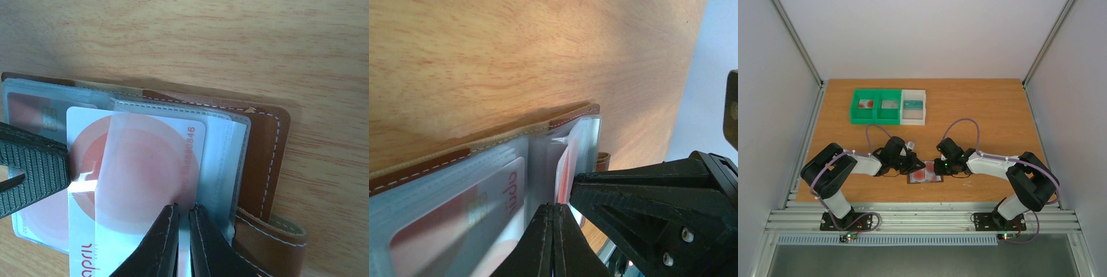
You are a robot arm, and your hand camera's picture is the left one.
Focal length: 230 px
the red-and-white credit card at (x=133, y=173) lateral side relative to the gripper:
left
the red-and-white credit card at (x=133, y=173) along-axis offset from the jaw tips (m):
0.005
